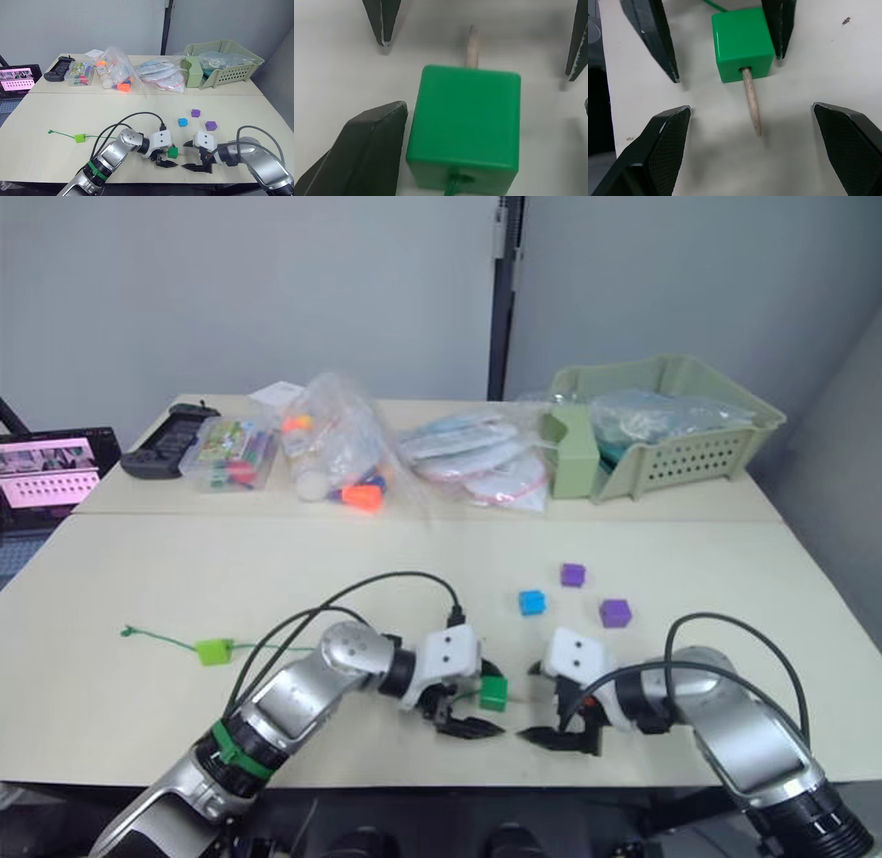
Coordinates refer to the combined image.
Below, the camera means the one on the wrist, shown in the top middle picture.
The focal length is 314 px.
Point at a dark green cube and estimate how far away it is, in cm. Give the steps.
Location: (465, 126)
Edges: (406, 162), (516, 174)
Apparent size = sqrt((516 - 406)^2 + (174 - 162)^2) = 111 px
Actual size ≈ 2.8 cm
Distance = focal length * actual size / apparent size = 314 * 2.8 / 111 = 7.9 cm
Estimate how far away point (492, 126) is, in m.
0.08
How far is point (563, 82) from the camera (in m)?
0.12
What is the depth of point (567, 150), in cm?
10.6
